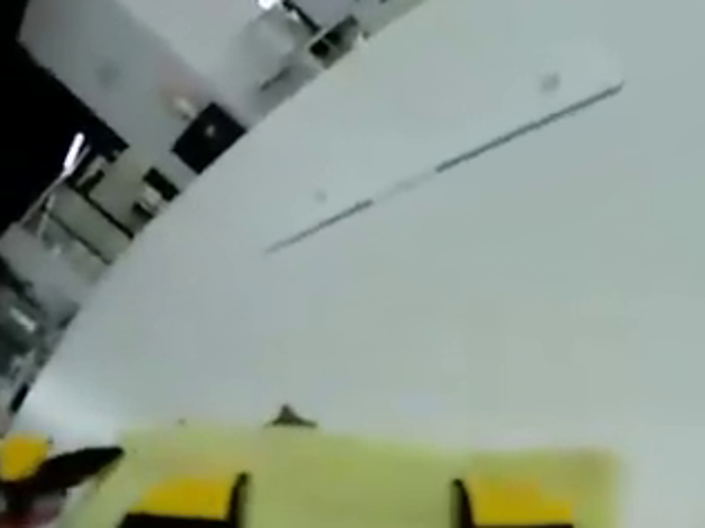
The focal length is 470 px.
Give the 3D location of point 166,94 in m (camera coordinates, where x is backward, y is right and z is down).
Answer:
(-2.657, -1.176, -1.075)

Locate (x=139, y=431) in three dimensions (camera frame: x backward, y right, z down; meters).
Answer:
(-0.342, -0.176, 0.140)

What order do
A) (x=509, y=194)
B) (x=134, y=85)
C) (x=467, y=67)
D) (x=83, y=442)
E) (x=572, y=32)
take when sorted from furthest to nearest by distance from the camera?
(x=134, y=85)
(x=83, y=442)
(x=467, y=67)
(x=572, y=32)
(x=509, y=194)

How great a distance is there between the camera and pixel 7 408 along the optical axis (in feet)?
13.13

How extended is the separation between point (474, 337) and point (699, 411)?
91 mm

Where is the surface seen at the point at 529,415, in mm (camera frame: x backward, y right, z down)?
(-130, 54, 46)

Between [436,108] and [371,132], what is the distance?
0.09 meters

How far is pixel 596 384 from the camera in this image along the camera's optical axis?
120mm

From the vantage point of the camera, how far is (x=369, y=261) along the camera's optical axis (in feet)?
0.87

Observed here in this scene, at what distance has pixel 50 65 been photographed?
2696 millimetres

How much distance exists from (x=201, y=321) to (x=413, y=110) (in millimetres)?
268

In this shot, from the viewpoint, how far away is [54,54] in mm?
2611

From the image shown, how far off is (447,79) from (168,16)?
2.76m

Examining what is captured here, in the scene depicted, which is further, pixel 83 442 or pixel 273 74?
pixel 273 74

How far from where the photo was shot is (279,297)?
32.2 centimetres

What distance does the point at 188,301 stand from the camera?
0.49m

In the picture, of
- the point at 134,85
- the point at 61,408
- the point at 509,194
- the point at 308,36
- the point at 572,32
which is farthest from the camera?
the point at 134,85

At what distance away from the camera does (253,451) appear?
21.3cm

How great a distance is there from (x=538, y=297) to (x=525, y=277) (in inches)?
0.53

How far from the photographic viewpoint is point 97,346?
2.449ft

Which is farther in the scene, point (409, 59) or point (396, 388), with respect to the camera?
point (409, 59)

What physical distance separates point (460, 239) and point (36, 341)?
6.28 metres

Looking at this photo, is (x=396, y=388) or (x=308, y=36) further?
(x=308, y=36)
